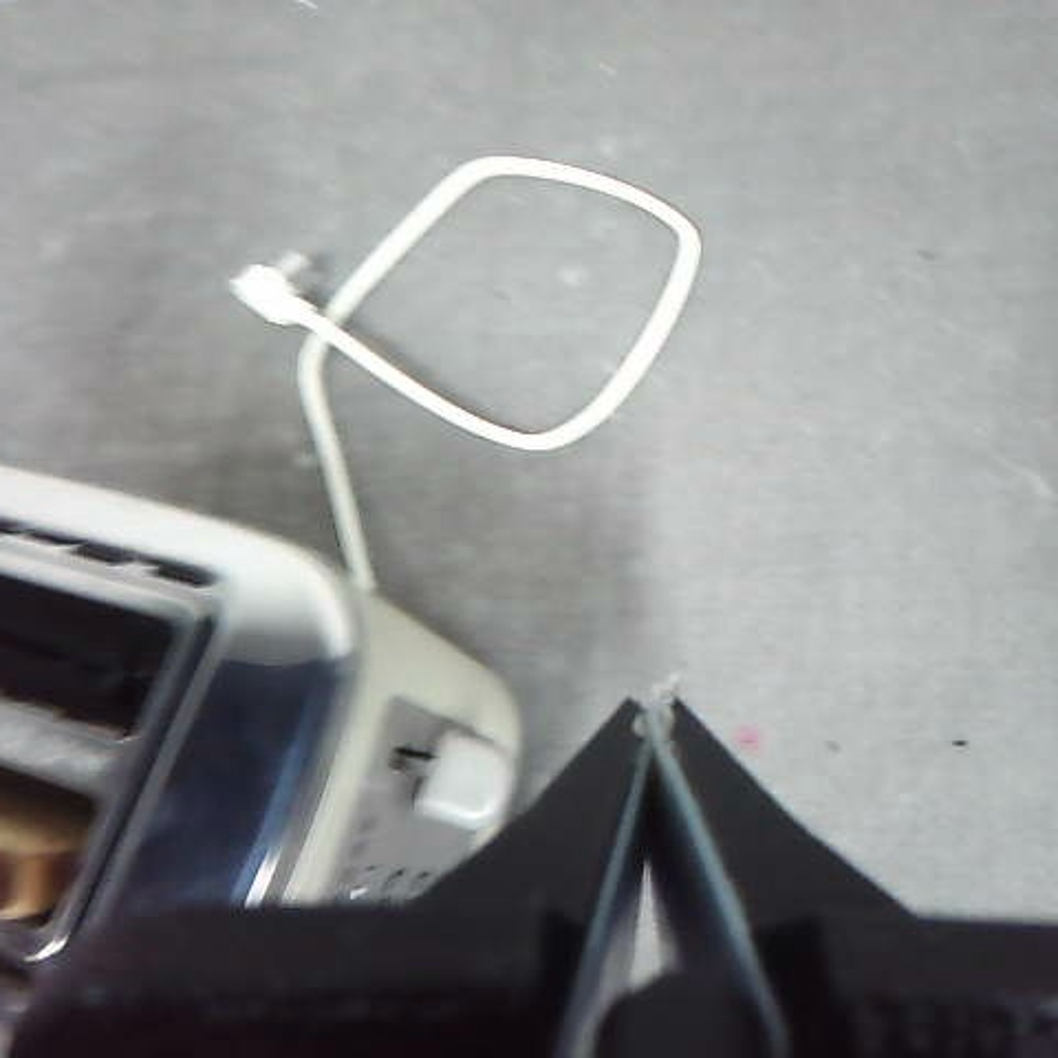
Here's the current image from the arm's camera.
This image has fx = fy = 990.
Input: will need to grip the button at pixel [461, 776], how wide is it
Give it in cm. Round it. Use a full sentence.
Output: The button at pixel [461, 776] measures 3 centimeters across.
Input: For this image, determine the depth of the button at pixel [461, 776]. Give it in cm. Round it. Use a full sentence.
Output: The camera depth at the button at pixel [461, 776] is 30 centimeters.
